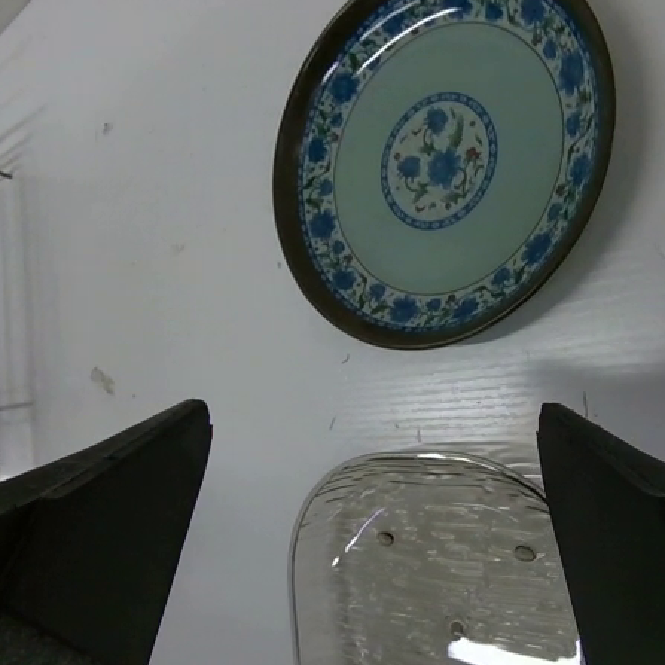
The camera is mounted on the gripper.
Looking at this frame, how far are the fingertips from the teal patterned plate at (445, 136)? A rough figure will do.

About 0.13 meters straight-line.

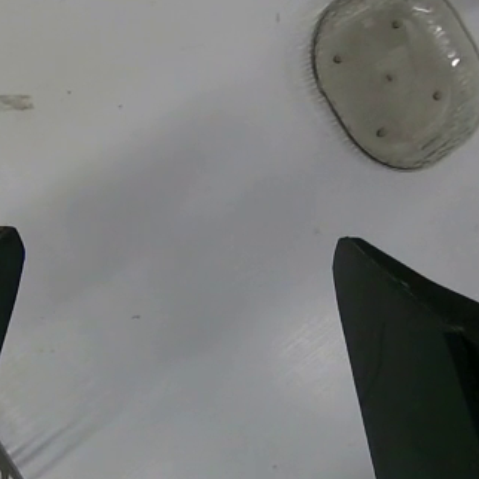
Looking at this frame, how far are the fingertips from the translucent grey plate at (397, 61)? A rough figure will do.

About 0.37 meters straight-line.

